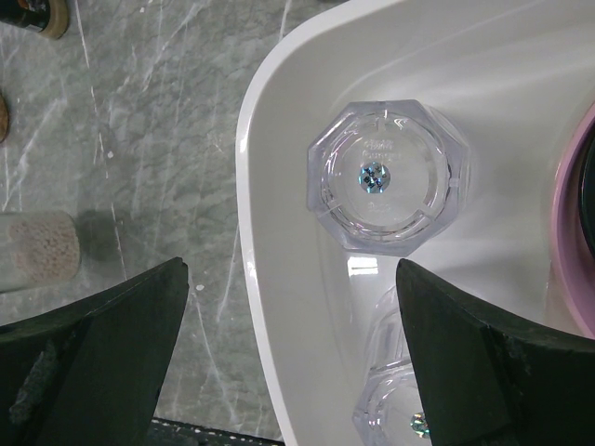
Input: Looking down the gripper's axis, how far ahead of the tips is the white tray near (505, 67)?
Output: roughly 11.0 cm
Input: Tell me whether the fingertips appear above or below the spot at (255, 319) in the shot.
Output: above
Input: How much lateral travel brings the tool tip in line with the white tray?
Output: right 11.4 cm
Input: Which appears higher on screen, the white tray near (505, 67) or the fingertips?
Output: the white tray near (505, 67)
